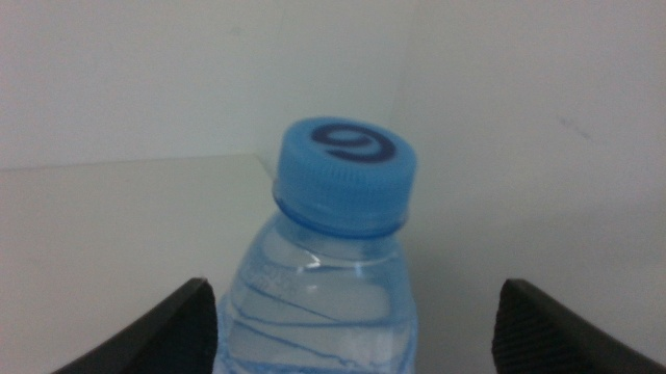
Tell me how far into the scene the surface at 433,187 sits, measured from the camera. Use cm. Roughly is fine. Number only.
45
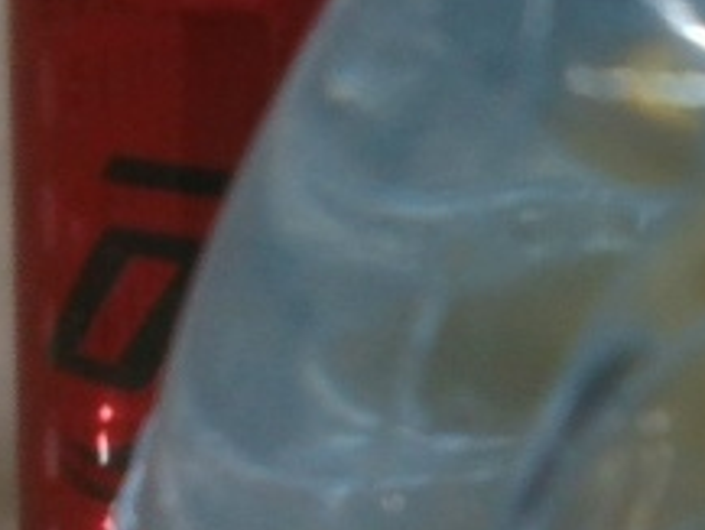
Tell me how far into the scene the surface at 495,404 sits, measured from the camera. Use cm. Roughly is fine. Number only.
18
